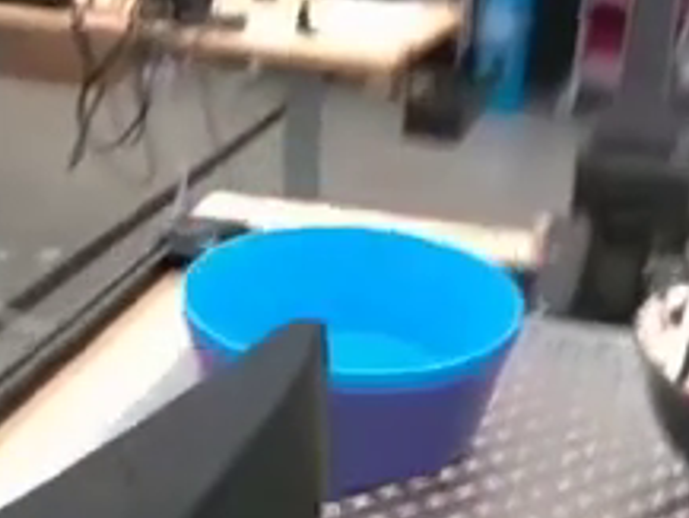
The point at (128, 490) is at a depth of 0.07 m.
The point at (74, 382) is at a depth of 0.69 m.
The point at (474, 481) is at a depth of 0.35 m.
